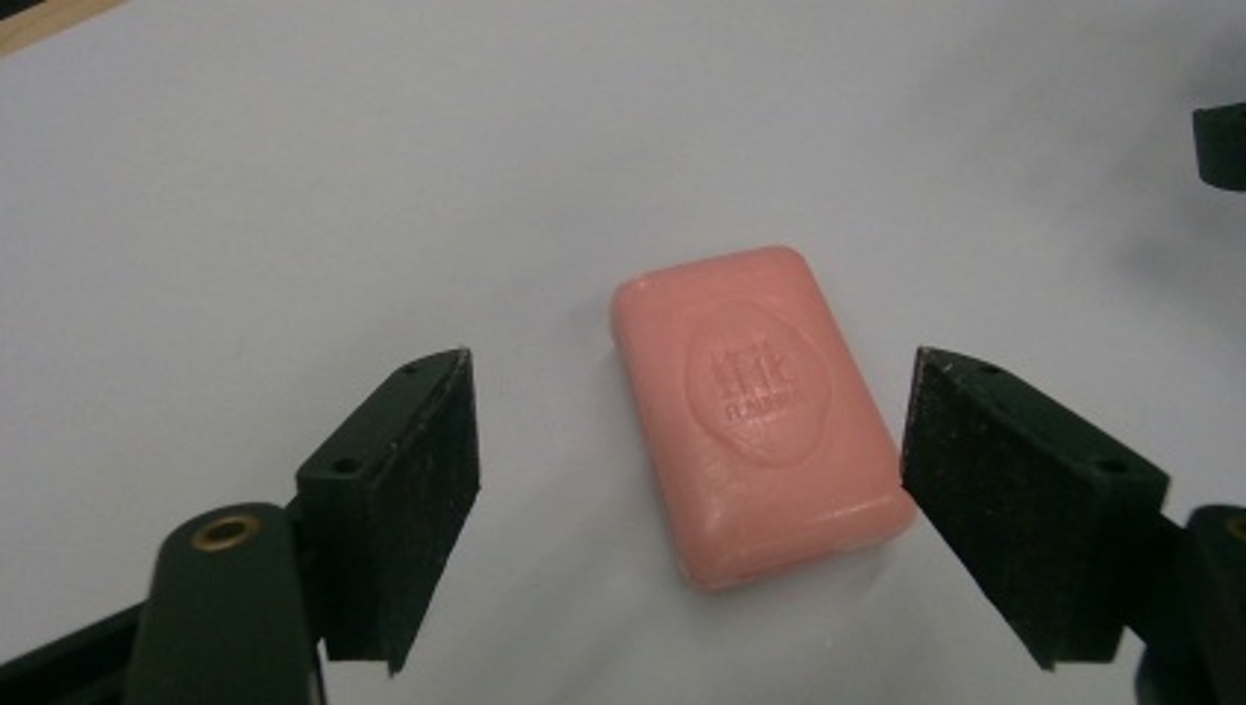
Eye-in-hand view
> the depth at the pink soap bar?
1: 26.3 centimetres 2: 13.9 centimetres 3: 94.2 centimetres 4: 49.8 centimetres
2: 13.9 centimetres
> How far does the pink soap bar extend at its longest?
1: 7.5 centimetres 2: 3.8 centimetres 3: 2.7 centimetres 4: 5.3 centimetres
1: 7.5 centimetres
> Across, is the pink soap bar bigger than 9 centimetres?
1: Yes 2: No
2: No
